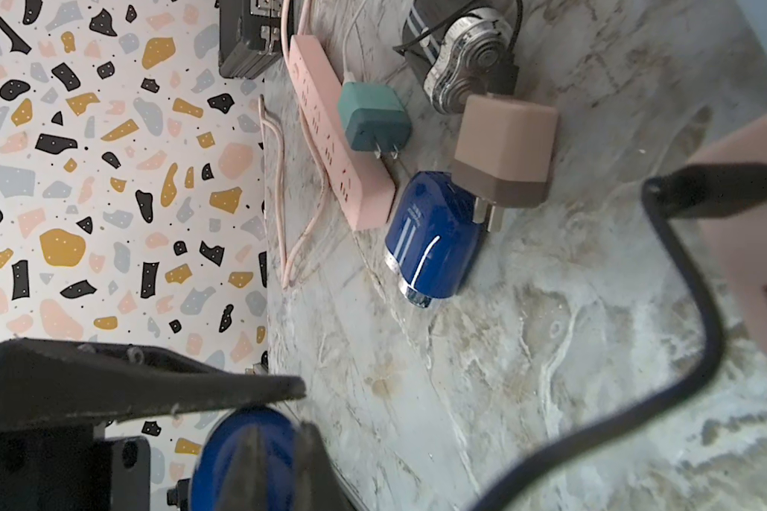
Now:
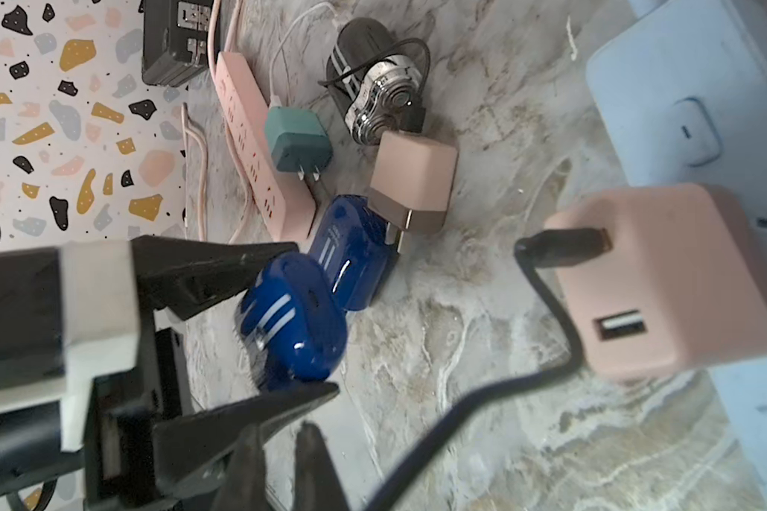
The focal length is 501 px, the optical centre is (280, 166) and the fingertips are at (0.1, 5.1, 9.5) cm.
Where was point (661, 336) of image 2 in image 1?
out of view
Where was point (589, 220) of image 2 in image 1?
[756, 151]
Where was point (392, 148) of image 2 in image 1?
[479, 113]
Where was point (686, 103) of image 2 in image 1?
out of view
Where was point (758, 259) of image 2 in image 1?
out of view
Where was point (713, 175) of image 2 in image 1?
out of view
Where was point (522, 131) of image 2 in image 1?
[642, 79]
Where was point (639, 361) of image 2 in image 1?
out of view
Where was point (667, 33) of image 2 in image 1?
out of view
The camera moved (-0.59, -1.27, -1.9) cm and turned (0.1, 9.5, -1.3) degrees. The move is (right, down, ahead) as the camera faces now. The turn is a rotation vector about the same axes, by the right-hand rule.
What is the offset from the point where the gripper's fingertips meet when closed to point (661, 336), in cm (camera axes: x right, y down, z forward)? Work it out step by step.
In image 1: out of view, so can't triangulate
Depth by eye ~ 11.1 cm
Right of the camera ~ 8.5 cm
Down from the camera ~ 3.5 cm
From the fingertips = (right, down, depth) - fingertips = (8.5, 3.5, 11.1) - (0.1, 5.1, 9.5) = (8.4, -1.6, 1.6) cm
Between the fingers? no
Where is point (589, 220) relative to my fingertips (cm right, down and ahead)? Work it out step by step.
In image 1: (756, 151)
Lens distortion: small, but non-square pixels can throw off triangulation
Depth by eye ~ 12.4 cm
Right of the camera = (x - centre x) * depth / focal length = (589 - 280) * 12.4 / 501 = 7.6 cm
Down from the camera = (y - centre y) * depth / focal length = (220 - 166) * 12.4 / 501 = 1.3 cm
From the fingertips = (right, down, depth) - fingertips = (7.6, 1.3, 12.4) - (0.1, 5.1, 9.5) = (7.5, -3.8, 2.9) cm
Between the fingers? no
